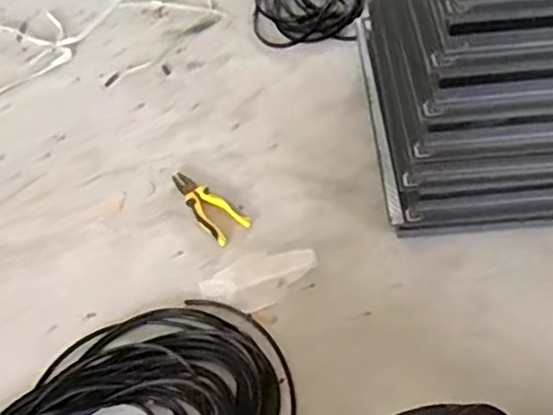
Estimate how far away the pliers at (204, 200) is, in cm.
123.8
